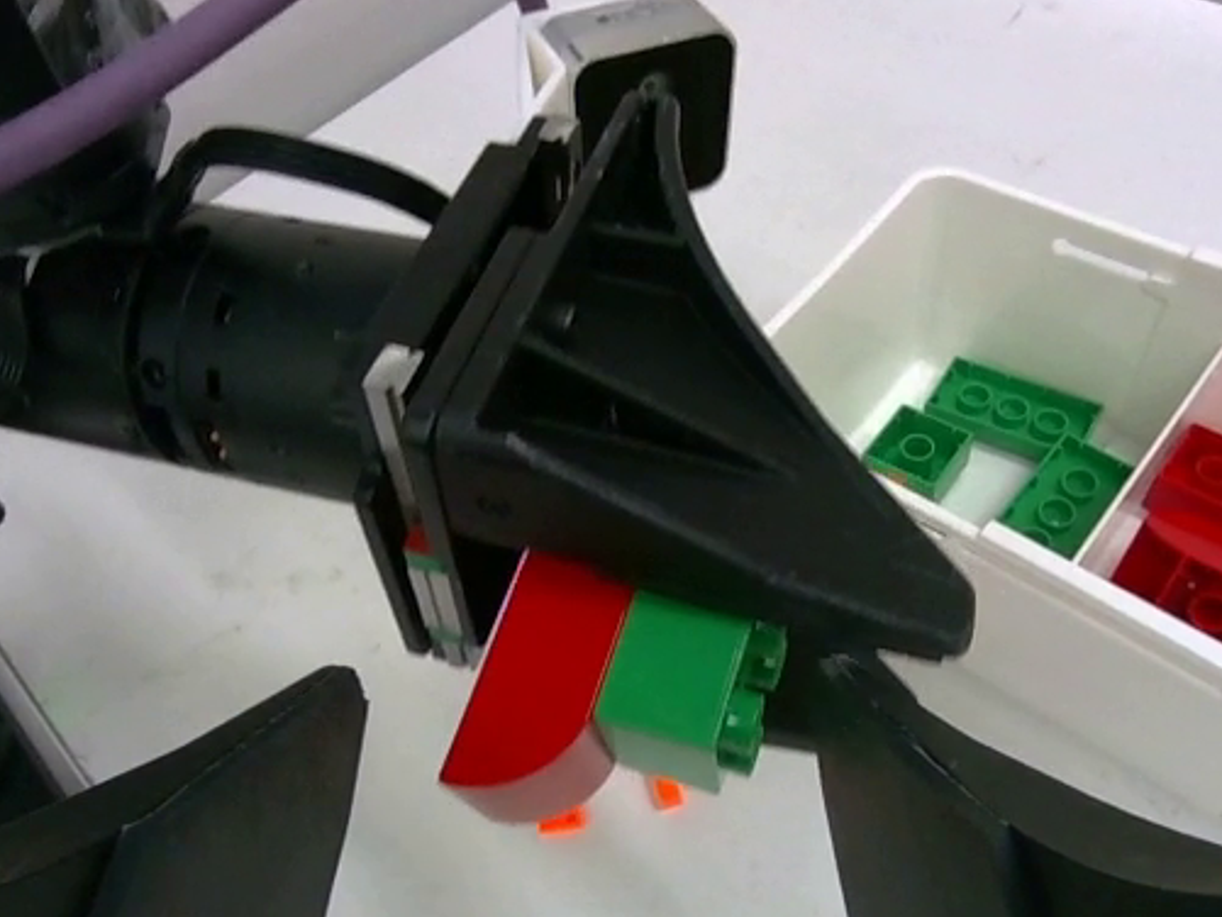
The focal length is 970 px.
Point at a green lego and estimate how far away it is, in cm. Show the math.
Position in the image: (920, 452)
Opposite edges: (880, 429), (960, 471)
Apparent span = √((960 − 880)² + (471 − 429)²) = 90 px
Actual span ≈ 3.5 cm
Distance from the camera = focal length × actual span / apparent span = 970 × 3.5 / 90 = 37.7 cm
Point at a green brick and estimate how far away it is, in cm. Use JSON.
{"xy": [1013, 415], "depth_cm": 39.7}
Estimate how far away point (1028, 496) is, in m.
0.36
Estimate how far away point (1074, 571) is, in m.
0.26
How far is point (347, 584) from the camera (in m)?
0.41
